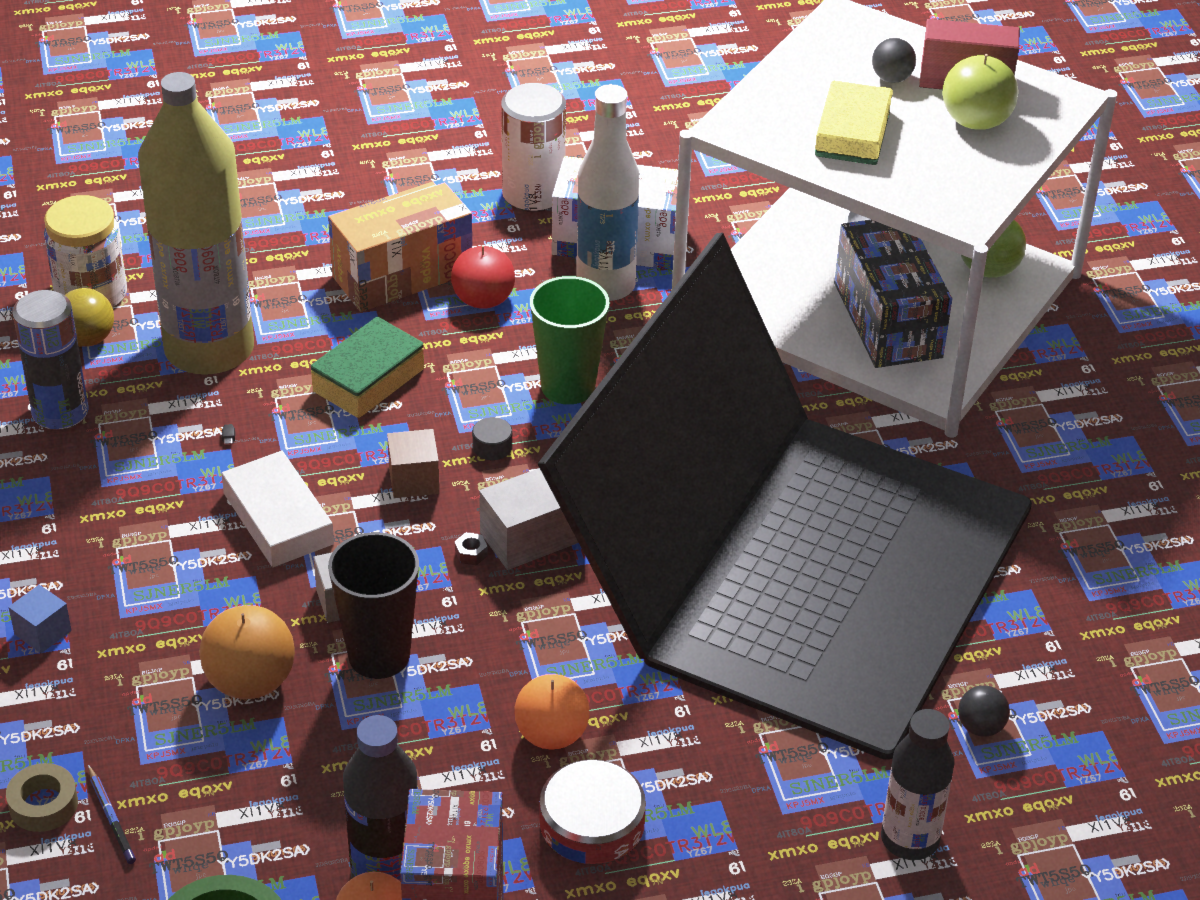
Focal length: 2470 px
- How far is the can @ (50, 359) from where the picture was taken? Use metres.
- ~2.26 metres.
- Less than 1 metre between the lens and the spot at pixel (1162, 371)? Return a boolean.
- False
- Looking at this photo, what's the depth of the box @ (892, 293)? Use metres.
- ~2.35 metres.
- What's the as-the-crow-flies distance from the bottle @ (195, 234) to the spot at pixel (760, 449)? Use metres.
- ~0.56 metres.
